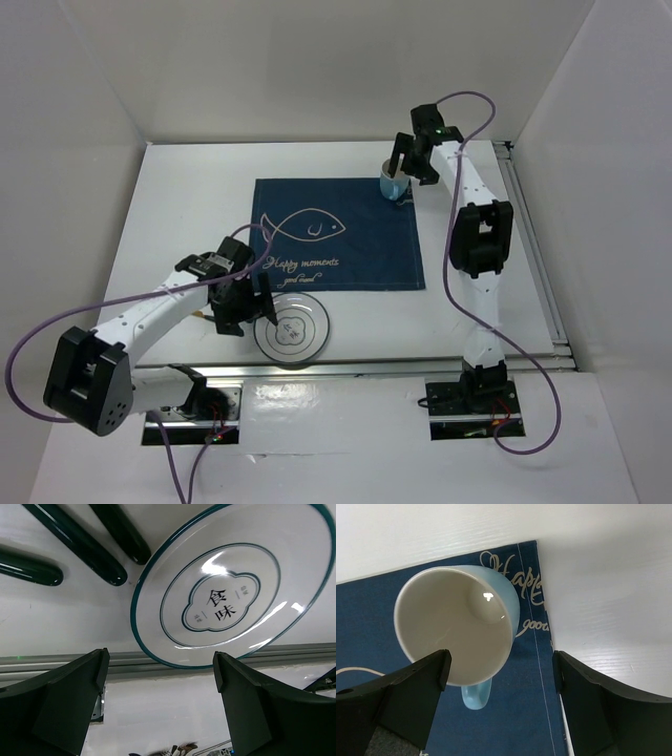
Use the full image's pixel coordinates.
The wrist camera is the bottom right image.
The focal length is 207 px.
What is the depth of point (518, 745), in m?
0.288
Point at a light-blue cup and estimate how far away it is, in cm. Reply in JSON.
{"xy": [457, 621], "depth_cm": 19.9}
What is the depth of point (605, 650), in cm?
22.4
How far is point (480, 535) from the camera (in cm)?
20.8
